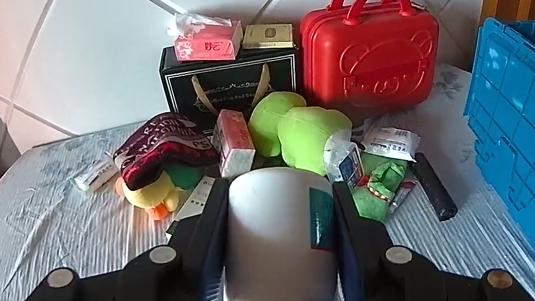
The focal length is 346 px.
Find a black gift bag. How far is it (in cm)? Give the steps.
Location: (227, 82)
Edge pixels: (164, 90), (300, 86)
Span in the image = √((300 - 164)² + (90 - 86)²) = 136 px
True span ≈ 28.4 cm
Depth = focal length × true span / span in the image = 346 × 28.4 / 136 = 72.3 cm
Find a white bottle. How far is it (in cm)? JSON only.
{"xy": [279, 262], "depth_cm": 8.5}
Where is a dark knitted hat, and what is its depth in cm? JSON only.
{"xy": [166, 149], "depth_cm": 52.7}
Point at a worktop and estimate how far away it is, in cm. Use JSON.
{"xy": [53, 227], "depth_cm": 54.9}
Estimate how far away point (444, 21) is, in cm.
94.5
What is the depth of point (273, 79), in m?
0.707
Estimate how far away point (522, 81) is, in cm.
39.8
